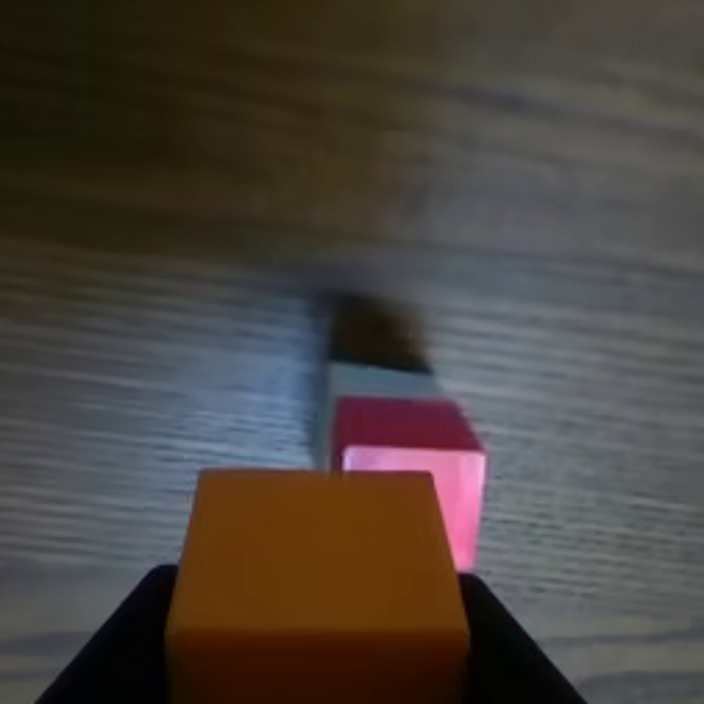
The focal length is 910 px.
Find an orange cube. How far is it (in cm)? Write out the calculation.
Location: (318, 635)
Edges: (168, 630), (466, 630)
Size in the image = 466 - 168 = 298 px
Real size: about 2.5 cm
Depth = focal length * real size / size in the image = 910 * 2.5 / 298 = 7.6 cm
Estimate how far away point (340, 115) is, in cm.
20.1
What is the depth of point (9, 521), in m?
0.216
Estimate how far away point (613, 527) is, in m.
0.225
